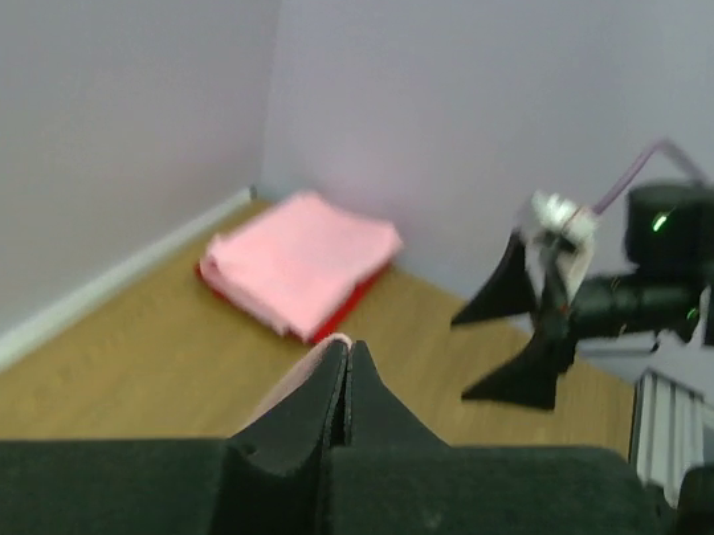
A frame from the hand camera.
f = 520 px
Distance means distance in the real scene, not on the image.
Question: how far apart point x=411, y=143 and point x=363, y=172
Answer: ~10.5 centimetres.

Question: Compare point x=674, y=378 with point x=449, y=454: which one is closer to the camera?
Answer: Point x=449, y=454.

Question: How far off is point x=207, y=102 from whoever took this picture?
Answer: ~74.4 centimetres.

